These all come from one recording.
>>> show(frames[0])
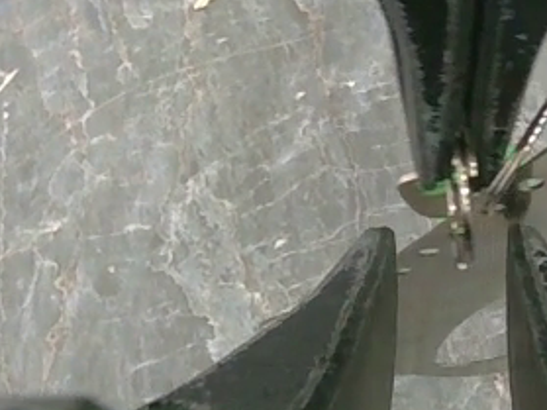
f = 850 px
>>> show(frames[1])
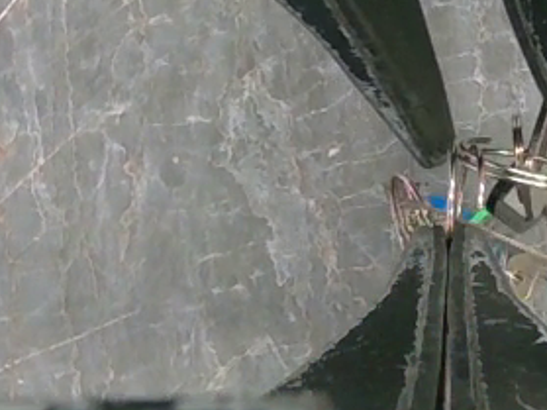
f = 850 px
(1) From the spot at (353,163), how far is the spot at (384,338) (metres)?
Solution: 0.266
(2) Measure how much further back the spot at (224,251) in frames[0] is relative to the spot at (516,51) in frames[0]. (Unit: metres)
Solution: 0.253
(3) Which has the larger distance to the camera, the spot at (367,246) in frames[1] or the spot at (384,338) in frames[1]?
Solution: spot at (367,246) in frames[1]
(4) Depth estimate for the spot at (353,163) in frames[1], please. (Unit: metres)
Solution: 0.361
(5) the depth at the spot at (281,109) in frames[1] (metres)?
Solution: 0.379
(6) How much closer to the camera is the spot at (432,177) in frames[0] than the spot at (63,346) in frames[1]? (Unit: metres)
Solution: 0.265
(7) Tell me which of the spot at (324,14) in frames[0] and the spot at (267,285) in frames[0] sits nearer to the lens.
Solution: spot at (267,285) in frames[0]
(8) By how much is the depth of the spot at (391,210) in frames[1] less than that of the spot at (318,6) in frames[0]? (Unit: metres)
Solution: 0.060
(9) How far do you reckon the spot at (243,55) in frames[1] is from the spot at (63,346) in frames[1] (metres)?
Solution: 0.148
